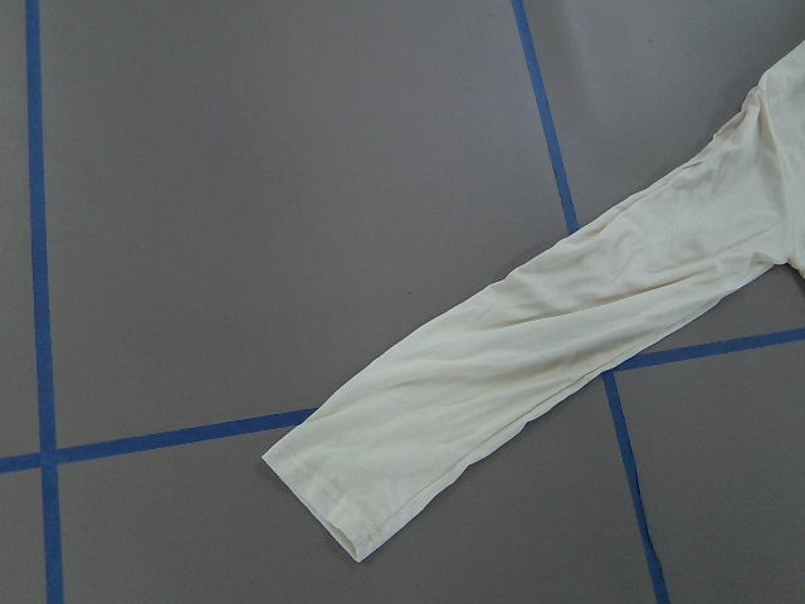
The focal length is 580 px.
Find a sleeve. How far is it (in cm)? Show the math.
Pixel: (482, 370)
Endpoints: (537, 257), (616, 364)
Span in pixels = √((616 - 537)² + (364 - 257)²) = 133 px
Real span ≈ 10.3 cm
Distance = focal length × real span / span in pixels = 580 × 10.3 / 133 = 44.9 cm
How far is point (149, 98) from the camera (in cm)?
44.8
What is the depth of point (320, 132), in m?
0.463
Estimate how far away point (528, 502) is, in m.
0.422
